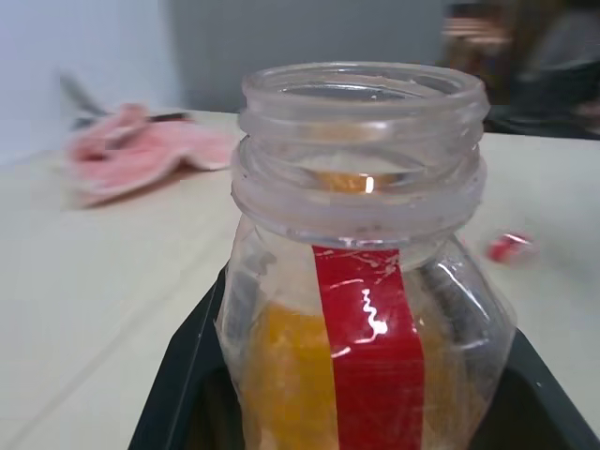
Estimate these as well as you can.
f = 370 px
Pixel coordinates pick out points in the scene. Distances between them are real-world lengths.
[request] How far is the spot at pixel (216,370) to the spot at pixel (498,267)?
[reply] approx. 26.4cm
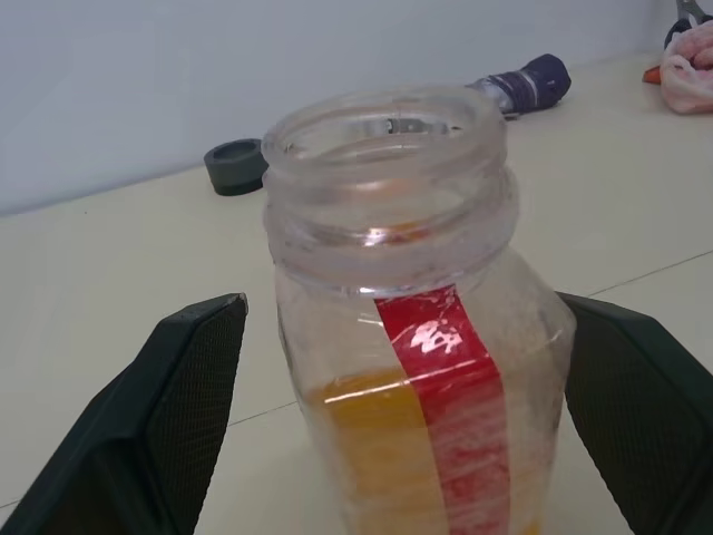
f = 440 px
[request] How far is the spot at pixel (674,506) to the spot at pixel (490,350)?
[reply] approx. 3.3cm
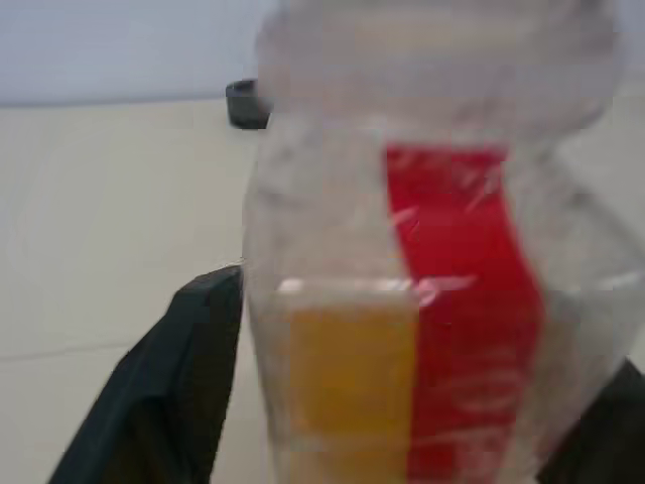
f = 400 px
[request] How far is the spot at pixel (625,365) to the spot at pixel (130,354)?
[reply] approx. 8.7cm
